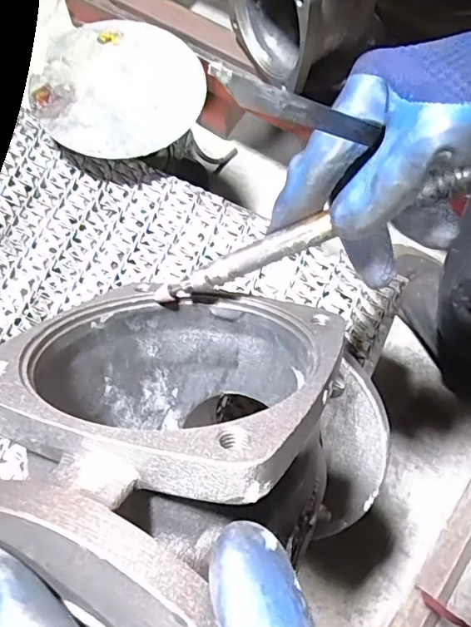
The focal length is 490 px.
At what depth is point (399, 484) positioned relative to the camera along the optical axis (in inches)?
23.35

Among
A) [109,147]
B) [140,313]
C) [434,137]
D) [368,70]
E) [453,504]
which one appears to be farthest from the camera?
[453,504]

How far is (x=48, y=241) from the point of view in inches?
18.61

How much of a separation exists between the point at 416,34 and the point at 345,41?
7.40 inches

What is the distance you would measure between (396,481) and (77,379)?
457mm

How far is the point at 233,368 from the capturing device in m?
0.311

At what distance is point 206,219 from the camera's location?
0.478 m

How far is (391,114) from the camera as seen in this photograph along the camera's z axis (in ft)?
0.730

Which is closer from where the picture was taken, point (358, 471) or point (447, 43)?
point (447, 43)

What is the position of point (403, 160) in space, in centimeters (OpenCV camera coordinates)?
(7.3, -6.7, 21.5)

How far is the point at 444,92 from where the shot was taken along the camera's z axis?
0.677 ft

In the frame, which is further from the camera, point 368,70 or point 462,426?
point 462,426

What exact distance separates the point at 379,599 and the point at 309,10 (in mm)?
629

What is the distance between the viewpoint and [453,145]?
20.6 cm

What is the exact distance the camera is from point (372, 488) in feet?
1.041

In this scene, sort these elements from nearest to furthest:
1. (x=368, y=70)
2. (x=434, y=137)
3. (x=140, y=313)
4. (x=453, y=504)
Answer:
1. (x=434, y=137)
2. (x=368, y=70)
3. (x=140, y=313)
4. (x=453, y=504)

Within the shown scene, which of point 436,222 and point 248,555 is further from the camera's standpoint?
point 436,222

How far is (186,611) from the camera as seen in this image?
14.1 cm

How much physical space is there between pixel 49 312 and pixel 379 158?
331mm

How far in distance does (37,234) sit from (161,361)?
0.787 ft

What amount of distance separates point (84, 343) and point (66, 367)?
0.017 m

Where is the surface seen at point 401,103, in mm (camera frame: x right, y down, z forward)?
(74, -93, 218)

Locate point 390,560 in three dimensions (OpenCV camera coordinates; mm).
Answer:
(179, 285, 567)
